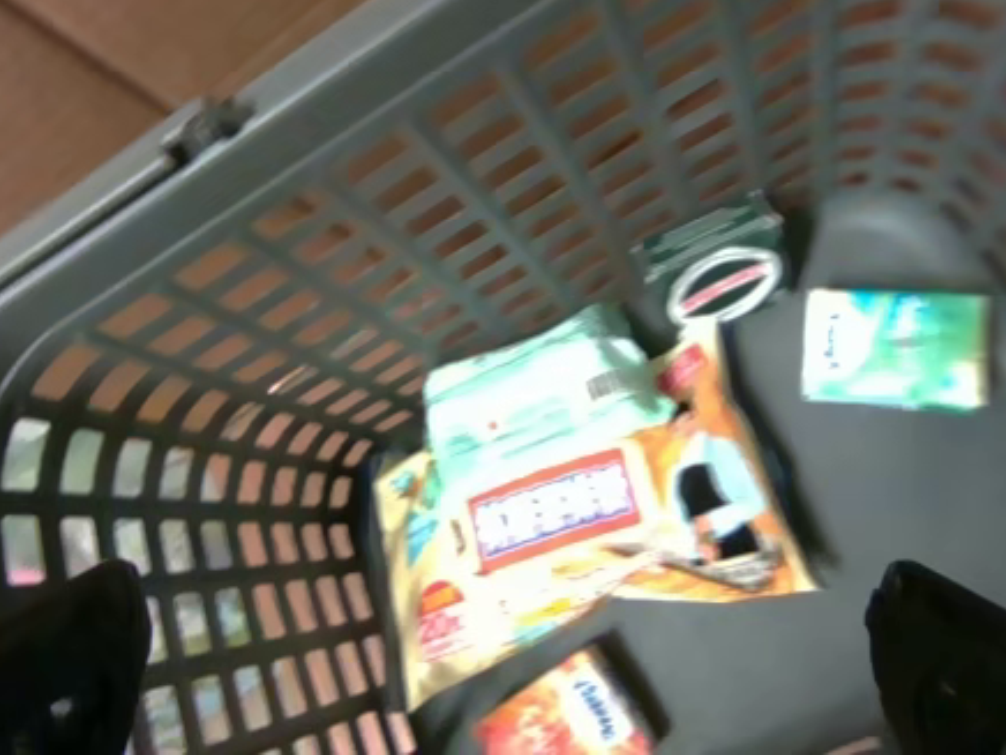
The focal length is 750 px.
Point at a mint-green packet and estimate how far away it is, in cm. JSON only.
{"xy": [894, 340], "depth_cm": 34.5}
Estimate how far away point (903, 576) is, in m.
0.086
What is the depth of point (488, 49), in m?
0.228
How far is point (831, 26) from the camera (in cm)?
27.1
